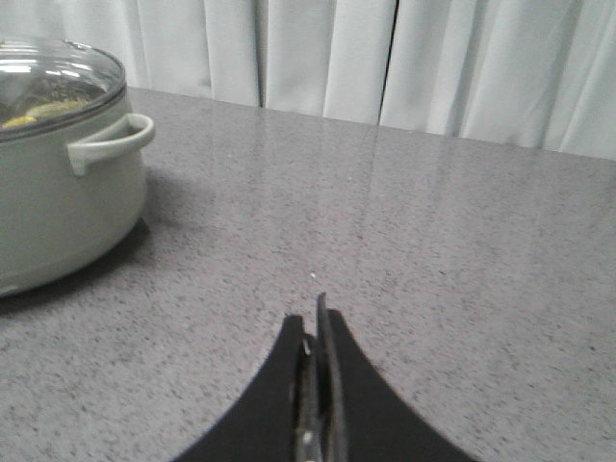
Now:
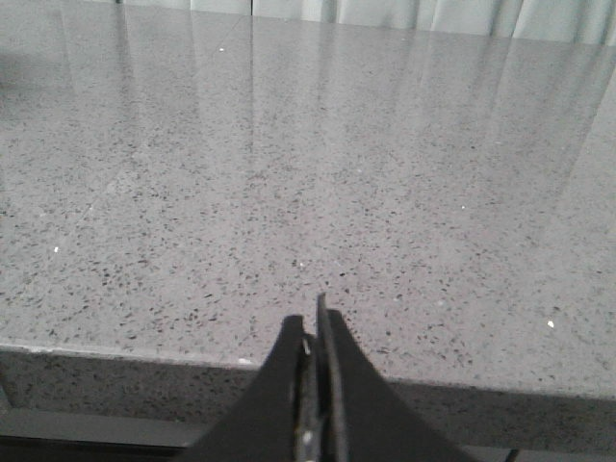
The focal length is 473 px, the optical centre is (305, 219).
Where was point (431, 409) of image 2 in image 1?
out of view
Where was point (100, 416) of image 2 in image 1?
out of view
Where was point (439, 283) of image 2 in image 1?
out of view
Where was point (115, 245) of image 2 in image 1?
hidden
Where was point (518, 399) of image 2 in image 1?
out of view
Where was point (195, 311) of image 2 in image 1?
out of view
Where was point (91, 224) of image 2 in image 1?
hidden
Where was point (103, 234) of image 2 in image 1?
hidden
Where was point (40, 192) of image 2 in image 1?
[201, 368]
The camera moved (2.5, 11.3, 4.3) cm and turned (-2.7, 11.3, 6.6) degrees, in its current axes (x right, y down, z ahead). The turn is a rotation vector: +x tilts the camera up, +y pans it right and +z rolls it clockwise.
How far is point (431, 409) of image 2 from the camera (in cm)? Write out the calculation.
In image 1: out of view, so can't triangulate
Estimated depth ≈ 18.7 cm
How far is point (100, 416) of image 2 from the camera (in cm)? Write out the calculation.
In image 1: out of view, so can't triangulate
Estimated depth ≈ 19.8 cm
